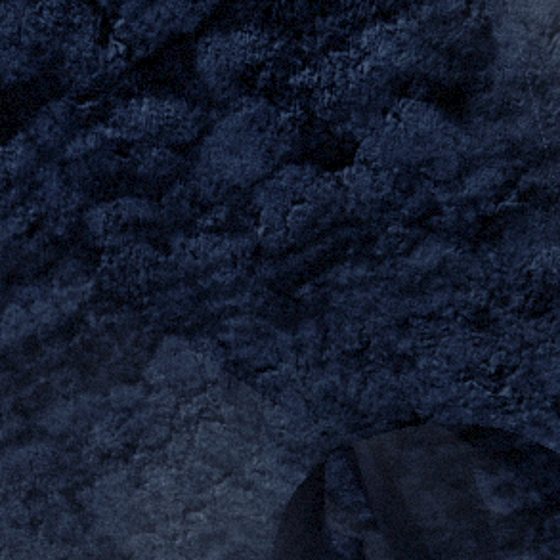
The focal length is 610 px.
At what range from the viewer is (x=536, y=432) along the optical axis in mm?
1486

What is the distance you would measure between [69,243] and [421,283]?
3.38ft

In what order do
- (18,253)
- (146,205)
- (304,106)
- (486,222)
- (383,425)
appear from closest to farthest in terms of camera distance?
(486,222)
(304,106)
(383,425)
(146,205)
(18,253)

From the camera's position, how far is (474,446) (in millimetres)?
2365

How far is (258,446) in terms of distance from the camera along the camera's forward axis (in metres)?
1.84

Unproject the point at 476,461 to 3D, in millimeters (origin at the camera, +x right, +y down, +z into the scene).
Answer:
(819, 757, 2378)

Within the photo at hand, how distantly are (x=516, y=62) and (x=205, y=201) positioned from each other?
0.84 meters

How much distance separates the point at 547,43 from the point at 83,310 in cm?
146

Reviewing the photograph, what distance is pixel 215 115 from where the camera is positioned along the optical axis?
163cm

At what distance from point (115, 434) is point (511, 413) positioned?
126 cm

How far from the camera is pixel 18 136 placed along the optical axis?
6.16 ft

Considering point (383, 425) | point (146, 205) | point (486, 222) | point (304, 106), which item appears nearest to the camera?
point (486, 222)

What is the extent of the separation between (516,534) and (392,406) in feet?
4.15

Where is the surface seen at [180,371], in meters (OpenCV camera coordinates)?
(-0.28, 0.28, 1.88)

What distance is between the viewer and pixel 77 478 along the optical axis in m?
2.17

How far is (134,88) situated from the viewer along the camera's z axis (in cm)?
170

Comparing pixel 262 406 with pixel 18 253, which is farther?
pixel 18 253

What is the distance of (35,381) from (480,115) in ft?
5.25

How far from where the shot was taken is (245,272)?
5.60 feet

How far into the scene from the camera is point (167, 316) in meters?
1.85

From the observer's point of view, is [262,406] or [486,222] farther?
[262,406]

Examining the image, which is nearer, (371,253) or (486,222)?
(486,222)

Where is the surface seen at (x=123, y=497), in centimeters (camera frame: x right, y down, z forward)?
(-52, 75, 211)
